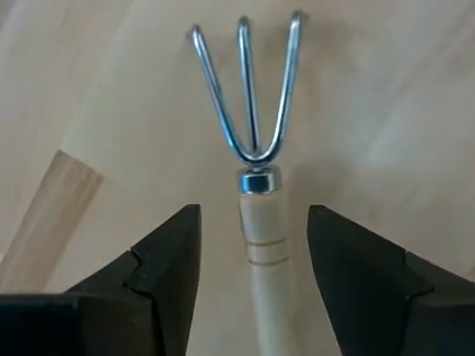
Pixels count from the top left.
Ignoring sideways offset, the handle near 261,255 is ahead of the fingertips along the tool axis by 0.8 cm.
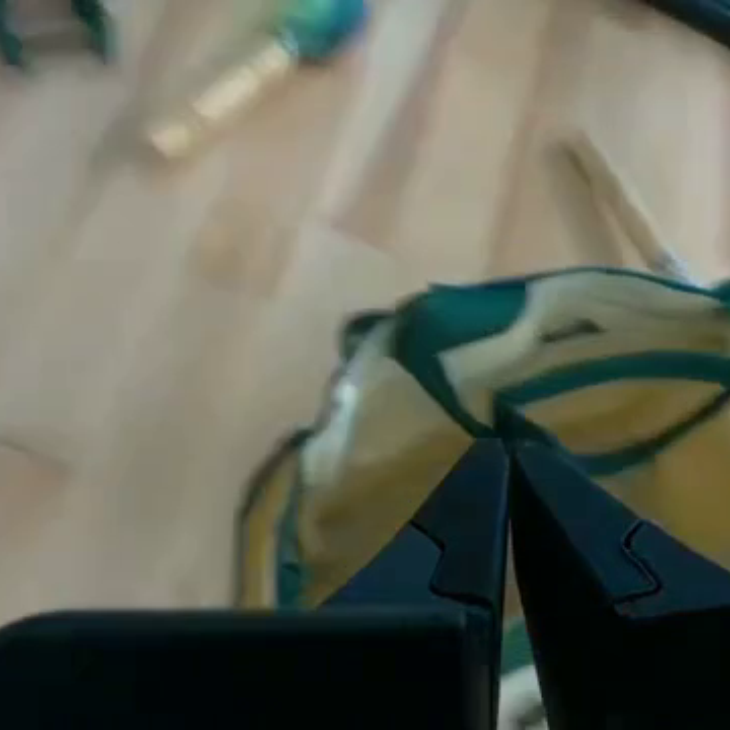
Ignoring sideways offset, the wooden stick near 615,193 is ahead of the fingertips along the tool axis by 29.3 cm.
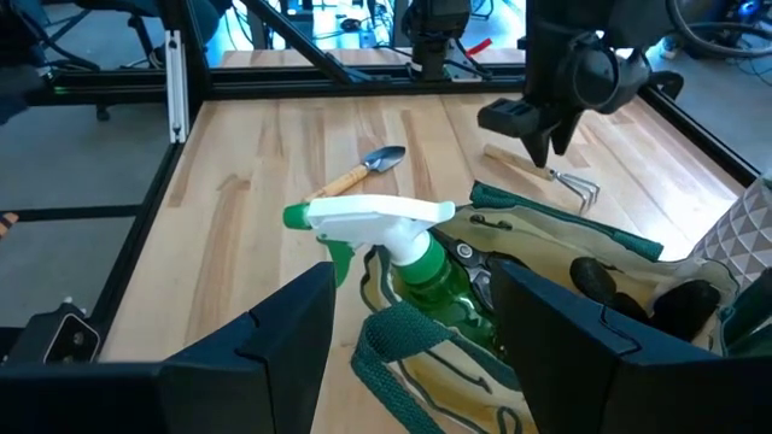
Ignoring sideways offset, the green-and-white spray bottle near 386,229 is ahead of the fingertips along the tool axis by 9.8 cm.
